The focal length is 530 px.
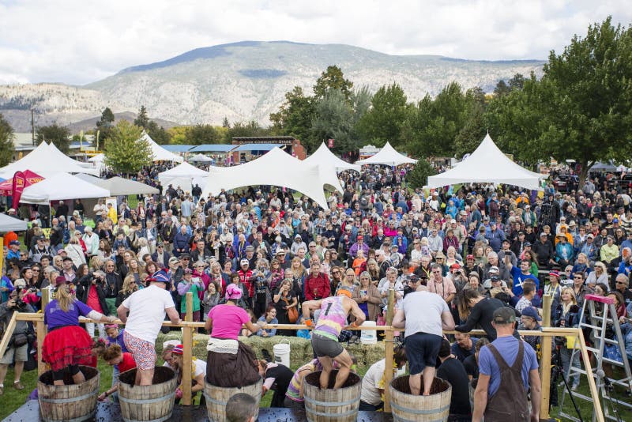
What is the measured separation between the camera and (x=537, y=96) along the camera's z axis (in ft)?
91.4

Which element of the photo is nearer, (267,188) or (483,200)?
(483,200)

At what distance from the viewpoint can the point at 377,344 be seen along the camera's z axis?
26.4 ft

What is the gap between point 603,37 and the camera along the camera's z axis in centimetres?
2459

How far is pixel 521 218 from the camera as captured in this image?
1469cm

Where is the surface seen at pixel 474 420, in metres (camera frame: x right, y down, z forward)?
(1.33, 1.76, 4.44)

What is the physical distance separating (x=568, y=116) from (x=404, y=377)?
24.0 m

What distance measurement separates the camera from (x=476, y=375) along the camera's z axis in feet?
18.0

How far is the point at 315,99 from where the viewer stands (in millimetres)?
74000

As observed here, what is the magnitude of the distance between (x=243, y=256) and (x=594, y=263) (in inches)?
284

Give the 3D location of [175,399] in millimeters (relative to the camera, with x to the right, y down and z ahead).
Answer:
(-1483, 1993, 5582)

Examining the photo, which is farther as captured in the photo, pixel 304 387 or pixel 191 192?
pixel 191 192

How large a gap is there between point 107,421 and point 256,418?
1482mm

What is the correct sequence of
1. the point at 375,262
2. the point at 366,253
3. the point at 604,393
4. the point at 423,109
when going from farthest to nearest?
the point at 423,109 → the point at 366,253 → the point at 375,262 → the point at 604,393

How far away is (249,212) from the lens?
53.8 ft

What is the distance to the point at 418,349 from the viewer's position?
4750 mm

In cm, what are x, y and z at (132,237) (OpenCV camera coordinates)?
(-444, 64, 1276)

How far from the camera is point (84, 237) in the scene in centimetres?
1230

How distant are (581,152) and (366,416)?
964 inches

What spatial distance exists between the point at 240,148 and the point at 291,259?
206 feet

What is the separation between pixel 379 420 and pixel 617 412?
3184 millimetres

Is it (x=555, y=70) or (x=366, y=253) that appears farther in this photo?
(x=555, y=70)

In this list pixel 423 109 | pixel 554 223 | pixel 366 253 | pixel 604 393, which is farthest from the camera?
pixel 423 109
